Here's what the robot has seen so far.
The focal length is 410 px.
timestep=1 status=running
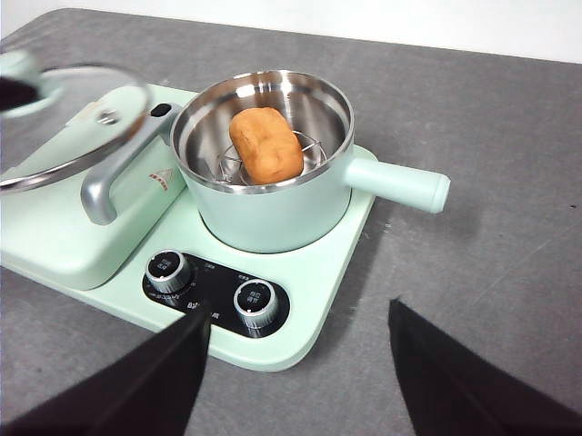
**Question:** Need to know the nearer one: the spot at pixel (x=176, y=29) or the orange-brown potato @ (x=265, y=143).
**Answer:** The orange-brown potato @ (x=265, y=143) is closer.

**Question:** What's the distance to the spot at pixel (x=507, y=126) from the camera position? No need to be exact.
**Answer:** 53 centimeters from the camera.

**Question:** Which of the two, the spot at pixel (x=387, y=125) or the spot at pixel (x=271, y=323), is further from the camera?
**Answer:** Probably the spot at pixel (x=387, y=125).

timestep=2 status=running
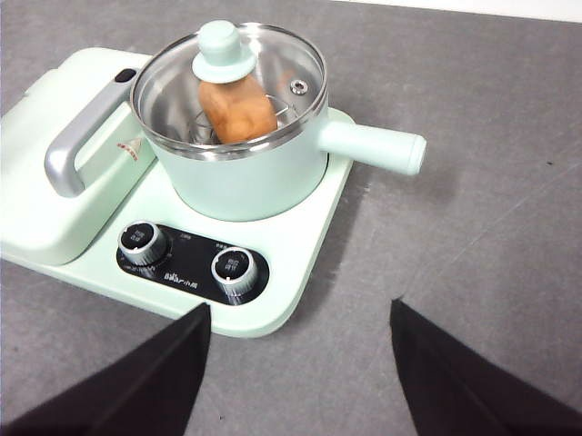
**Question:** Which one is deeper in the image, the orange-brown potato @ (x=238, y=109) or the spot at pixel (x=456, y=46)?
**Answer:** The spot at pixel (x=456, y=46) is farther.

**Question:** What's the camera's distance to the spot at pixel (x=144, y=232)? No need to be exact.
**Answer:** 34 centimeters from the camera.

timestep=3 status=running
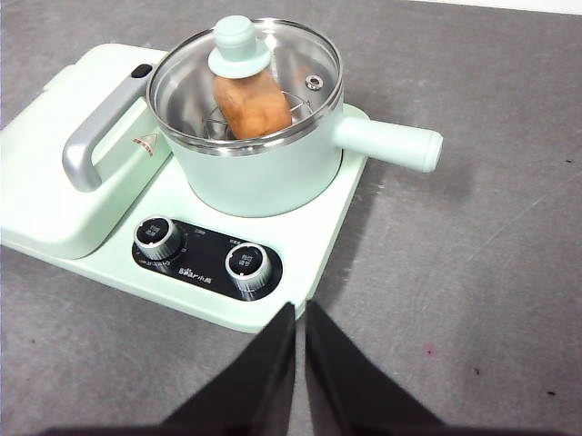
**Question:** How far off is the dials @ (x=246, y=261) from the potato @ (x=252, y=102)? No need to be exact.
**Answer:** About 13 centimeters apart.

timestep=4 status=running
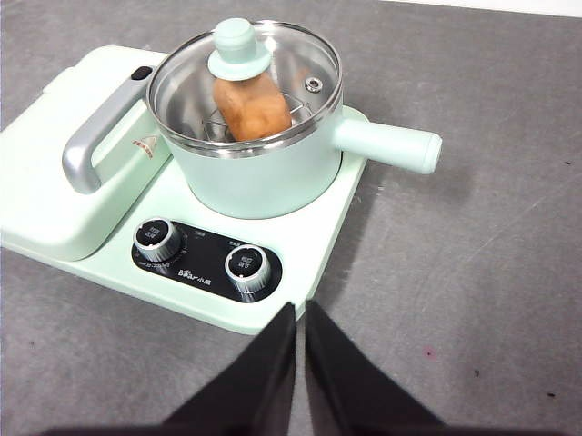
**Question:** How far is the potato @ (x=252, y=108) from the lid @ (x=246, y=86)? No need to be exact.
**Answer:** Roughly 2 centimeters in a straight line.

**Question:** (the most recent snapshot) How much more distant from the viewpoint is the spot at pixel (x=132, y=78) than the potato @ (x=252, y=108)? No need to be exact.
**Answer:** Estimated 5 centimeters.

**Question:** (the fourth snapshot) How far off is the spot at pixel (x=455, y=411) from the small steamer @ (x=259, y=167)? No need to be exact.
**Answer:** approx 23 centimeters

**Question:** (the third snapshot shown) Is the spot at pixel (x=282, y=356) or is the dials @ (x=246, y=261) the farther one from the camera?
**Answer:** The farther one is the dials @ (x=246, y=261).

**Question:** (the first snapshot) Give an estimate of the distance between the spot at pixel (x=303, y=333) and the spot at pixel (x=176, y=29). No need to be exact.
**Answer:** About 71 centimeters, straight-line.

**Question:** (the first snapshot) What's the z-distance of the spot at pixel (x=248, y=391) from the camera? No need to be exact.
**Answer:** The spot at pixel (x=248, y=391) sits about 35 centimeters away.

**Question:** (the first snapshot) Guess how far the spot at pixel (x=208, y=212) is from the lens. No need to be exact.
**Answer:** Approximately 35 centimeters.

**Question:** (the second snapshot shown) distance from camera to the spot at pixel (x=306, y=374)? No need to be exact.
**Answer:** Depth: 33 centimeters.

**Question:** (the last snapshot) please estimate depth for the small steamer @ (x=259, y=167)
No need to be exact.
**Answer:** It's 31 centimeters away.

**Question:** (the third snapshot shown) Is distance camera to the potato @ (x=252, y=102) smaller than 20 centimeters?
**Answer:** No.

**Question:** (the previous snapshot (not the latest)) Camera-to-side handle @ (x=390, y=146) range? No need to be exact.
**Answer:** 32 centimeters from the camera.

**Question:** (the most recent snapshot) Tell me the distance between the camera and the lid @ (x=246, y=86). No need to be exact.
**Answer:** Looks like 33 centimeters.

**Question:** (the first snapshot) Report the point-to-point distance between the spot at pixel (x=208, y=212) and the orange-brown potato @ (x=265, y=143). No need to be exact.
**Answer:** That's roughly 8 centimeters.

